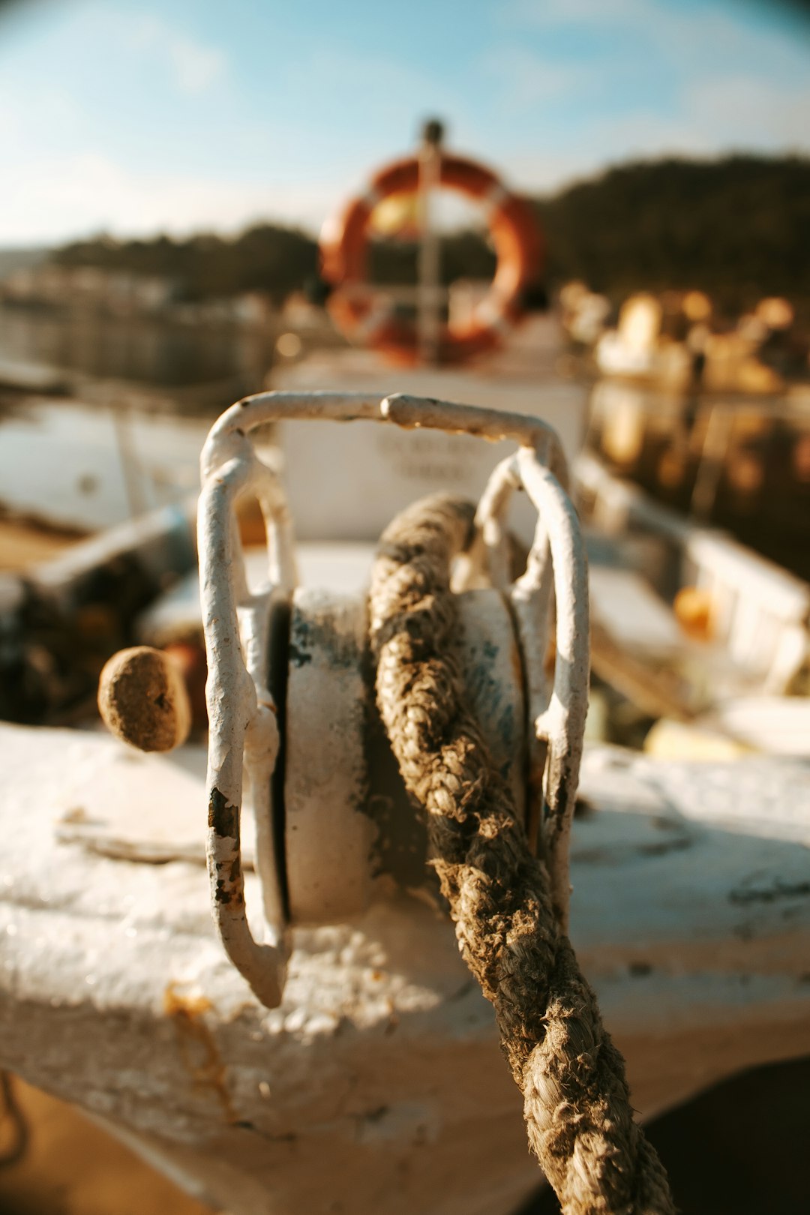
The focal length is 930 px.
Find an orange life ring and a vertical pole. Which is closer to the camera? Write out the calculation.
Orange life ring: at (488, 311), depth ≈ 319.7 cm
Vertical pole: at (429, 246), depth ≈ 276.6 cm
Comparison: 276.6 < 319.7
Answer: vertical pole
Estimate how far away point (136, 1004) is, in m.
0.975
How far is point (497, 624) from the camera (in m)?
0.944
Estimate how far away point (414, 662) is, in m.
0.861
